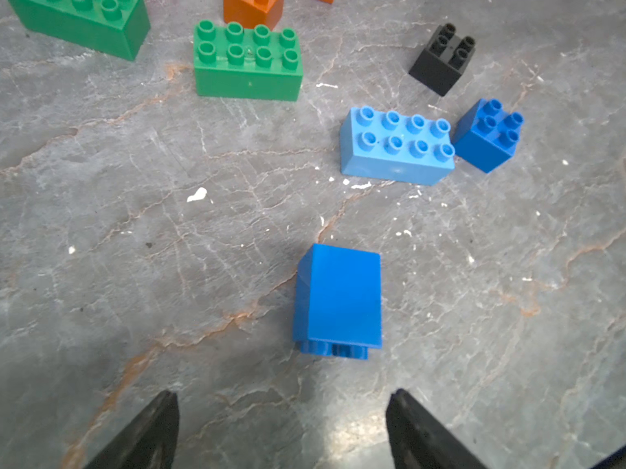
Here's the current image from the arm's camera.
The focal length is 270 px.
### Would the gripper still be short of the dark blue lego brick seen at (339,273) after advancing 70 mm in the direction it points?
No.

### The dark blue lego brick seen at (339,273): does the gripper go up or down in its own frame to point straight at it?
Up.

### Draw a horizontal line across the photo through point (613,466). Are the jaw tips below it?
No.

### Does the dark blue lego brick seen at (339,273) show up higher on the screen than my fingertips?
Yes.

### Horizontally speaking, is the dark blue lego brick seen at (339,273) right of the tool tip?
Yes.

